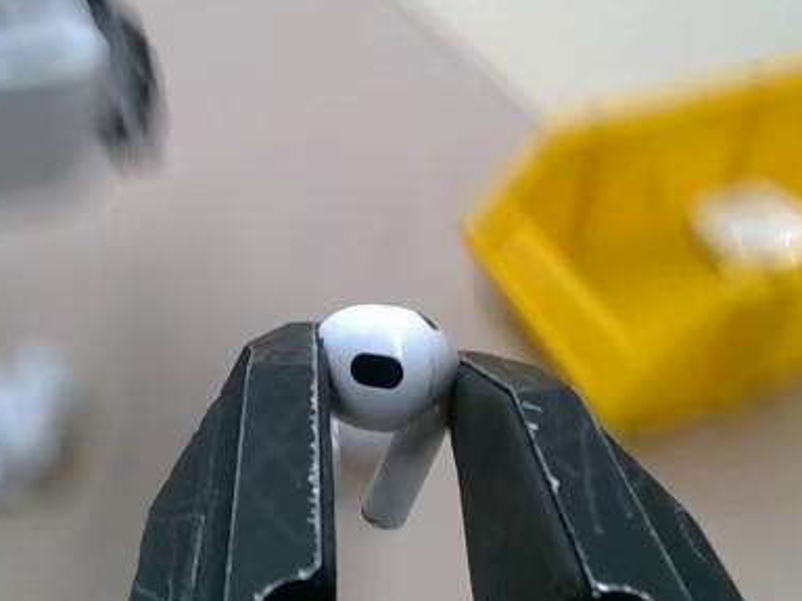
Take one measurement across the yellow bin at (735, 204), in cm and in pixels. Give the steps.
Physical span ≈ 12.6 cm
Edge pixels: (693, 90), (799, 373)
Span in pixels = √((799 - 693)² + (373 - 90)²) = 302 px
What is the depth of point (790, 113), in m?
0.367
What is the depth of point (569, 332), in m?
0.302
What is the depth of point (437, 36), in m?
0.560
